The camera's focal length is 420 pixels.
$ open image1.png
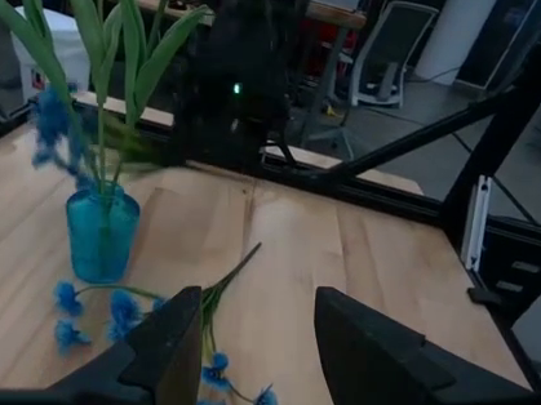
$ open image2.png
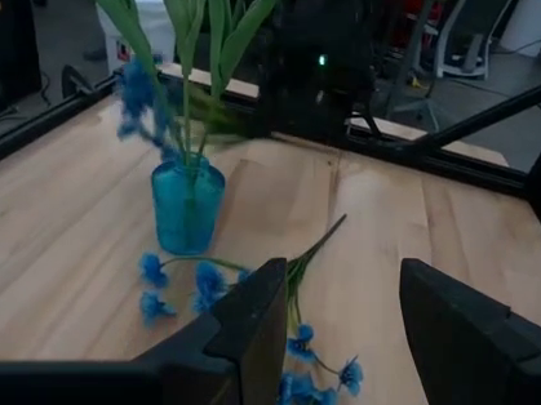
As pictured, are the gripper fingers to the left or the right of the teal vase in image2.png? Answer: Right
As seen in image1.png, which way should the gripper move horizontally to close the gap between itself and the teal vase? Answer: Left
